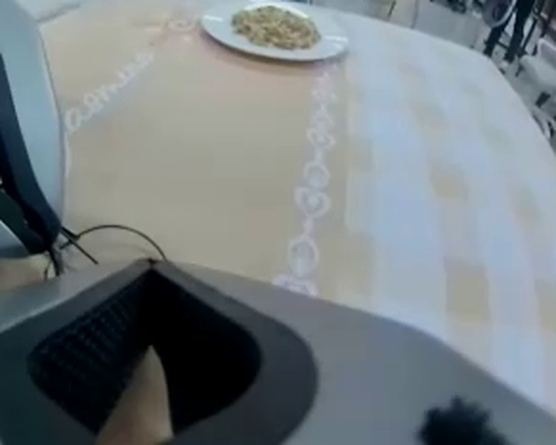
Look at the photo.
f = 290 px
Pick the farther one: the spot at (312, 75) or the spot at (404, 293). the spot at (312, 75)
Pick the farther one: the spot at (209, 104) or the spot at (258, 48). the spot at (258, 48)
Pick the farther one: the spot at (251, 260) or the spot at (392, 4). the spot at (392, 4)
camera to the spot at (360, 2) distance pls 281.6 cm
